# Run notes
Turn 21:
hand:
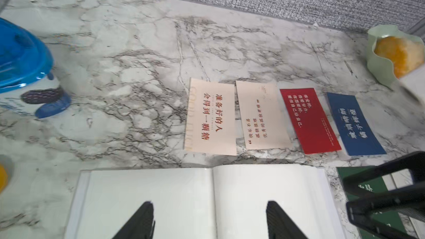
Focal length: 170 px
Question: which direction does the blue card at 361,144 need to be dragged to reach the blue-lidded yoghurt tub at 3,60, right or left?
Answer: left

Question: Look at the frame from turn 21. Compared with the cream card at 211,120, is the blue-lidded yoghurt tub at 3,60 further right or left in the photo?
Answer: left

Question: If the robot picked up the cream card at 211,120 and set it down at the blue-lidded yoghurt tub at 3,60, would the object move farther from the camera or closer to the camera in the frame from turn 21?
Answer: closer

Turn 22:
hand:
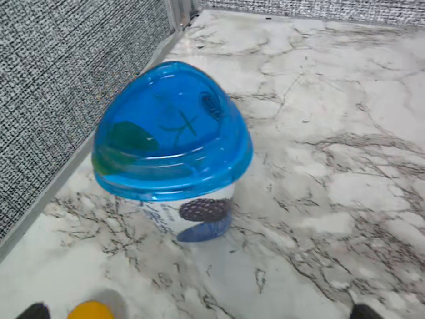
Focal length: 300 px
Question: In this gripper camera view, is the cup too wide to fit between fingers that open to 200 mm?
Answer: No

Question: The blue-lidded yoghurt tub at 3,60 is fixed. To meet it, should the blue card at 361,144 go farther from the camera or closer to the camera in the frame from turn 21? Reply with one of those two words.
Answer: closer

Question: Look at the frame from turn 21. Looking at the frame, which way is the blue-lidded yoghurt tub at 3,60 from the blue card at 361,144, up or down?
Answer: up

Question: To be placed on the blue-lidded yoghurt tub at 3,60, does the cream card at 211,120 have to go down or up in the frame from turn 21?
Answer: up

